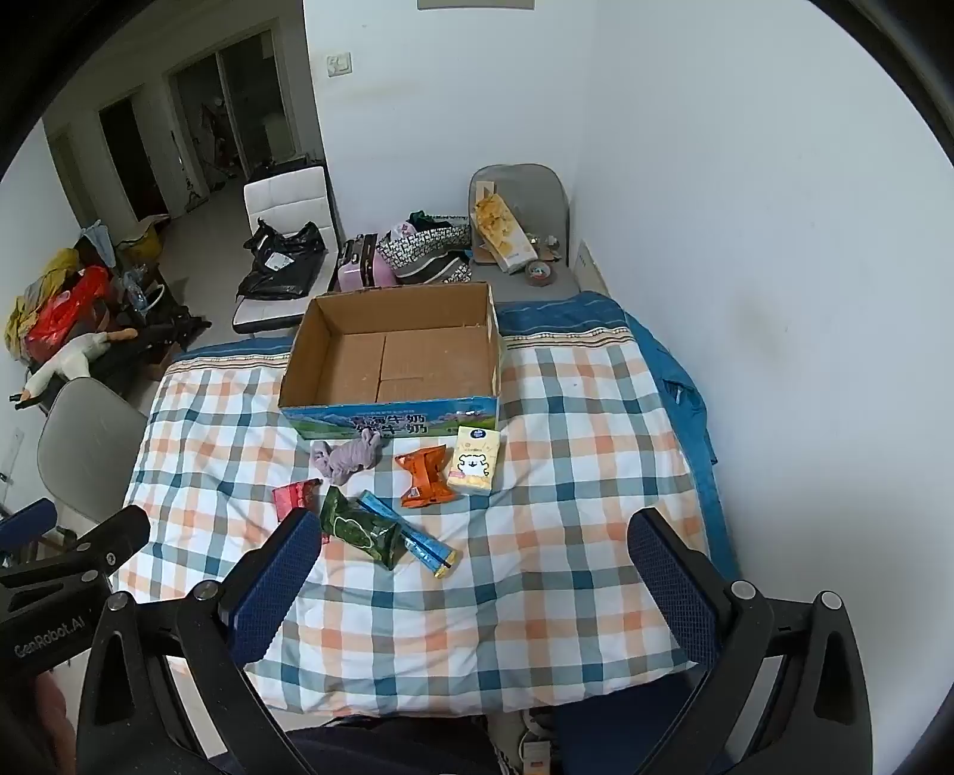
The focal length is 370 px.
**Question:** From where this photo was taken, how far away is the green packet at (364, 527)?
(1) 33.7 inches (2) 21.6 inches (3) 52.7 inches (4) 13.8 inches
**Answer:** 2

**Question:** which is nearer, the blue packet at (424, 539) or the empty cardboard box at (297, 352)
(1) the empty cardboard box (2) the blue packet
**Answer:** 2

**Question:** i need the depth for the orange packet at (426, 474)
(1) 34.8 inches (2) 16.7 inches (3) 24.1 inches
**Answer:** 3

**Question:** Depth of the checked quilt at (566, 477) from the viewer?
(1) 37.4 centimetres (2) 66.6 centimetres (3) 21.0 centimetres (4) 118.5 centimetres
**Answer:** 2

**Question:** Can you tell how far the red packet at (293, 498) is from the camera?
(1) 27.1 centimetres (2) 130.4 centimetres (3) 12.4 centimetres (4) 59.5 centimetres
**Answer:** 4

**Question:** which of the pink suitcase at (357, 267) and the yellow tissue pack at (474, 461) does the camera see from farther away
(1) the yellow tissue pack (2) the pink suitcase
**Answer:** 2

